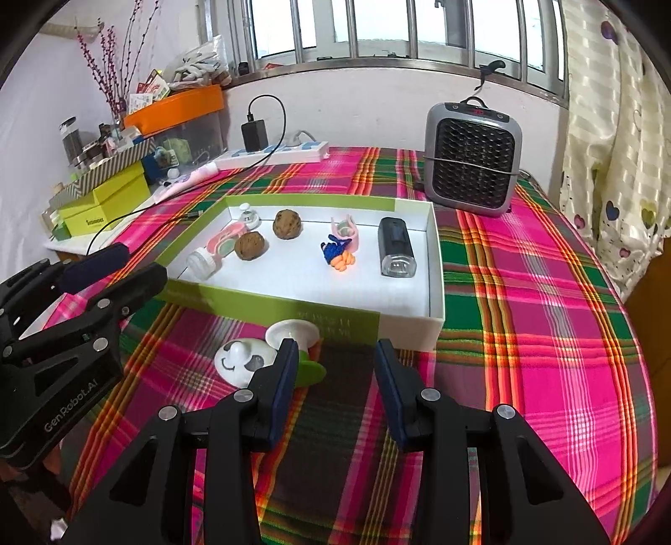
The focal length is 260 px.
**Question:** closest to cam between the small bottle near (209, 255) and the shallow green-and-white box near (292, 310)?
**Answer:** the shallow green-and-white box

**Question:** If you measured from the camera, how much farther would point (467, 88) be than the white round toy near (242, 362)?
**Answer:** around 11 inches

**Question:** Give me the range from the camera to point (250, 162).
**Answer:** around 18 inches

**Question:** Determine whether the pink clip near (346, 230) is positioned at a distance of less than 4 inches from the camera.
**Answer:** no

